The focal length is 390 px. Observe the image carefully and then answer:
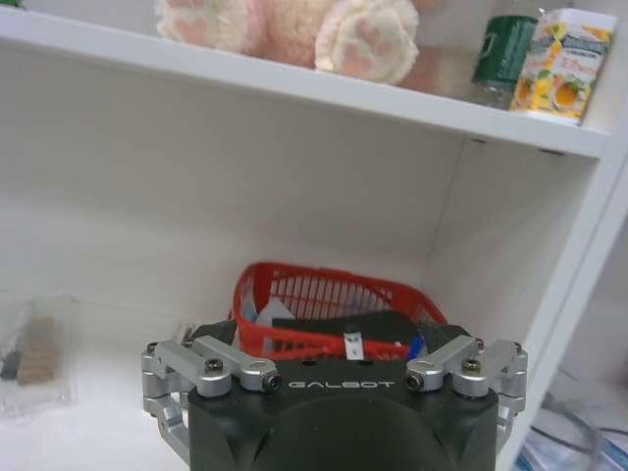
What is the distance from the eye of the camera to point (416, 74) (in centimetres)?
41.5

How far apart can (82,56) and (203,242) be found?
308 millimetres

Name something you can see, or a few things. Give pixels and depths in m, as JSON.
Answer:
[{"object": "red basket", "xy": [334, 309], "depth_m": 0.554}]

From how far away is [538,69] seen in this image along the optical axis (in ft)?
0.961

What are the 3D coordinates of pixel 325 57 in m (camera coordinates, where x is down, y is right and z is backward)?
(-0.129, 0.011, -0.272)

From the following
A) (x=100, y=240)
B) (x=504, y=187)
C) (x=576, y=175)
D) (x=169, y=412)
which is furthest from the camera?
(x=100, y=240)

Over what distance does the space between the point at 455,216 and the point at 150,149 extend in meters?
0.401

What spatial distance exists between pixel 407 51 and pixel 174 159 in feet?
1.103

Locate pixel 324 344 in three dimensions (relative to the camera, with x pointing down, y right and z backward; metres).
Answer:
(0.104, 0.014, -0.373)

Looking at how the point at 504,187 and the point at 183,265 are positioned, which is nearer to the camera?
the point at 504,187

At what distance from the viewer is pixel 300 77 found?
250mm

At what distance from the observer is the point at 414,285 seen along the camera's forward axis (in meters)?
0.563

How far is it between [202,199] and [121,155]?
0.116m

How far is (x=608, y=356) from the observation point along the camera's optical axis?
619mm

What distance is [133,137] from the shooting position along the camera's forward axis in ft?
1.592

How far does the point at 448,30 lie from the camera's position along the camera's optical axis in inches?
17.37

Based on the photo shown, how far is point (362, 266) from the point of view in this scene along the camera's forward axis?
0.553 m

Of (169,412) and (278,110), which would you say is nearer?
(169,412)
